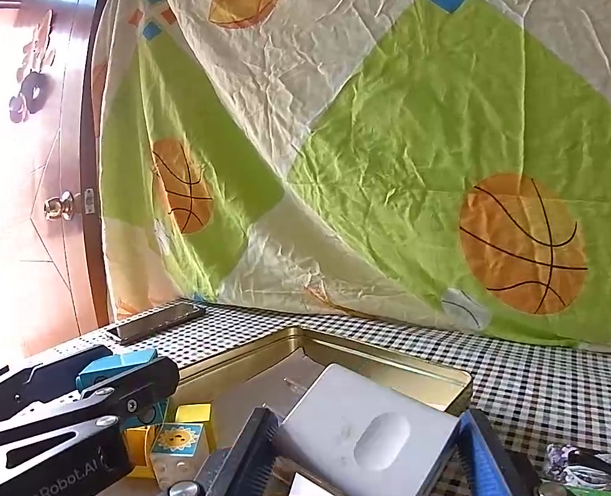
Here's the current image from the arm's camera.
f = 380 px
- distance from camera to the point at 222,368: 321 mm
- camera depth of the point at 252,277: 578 mm
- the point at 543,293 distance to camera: 364 mm
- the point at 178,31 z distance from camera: 590 mm
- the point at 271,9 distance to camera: 484 mm
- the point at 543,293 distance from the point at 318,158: 317 mm
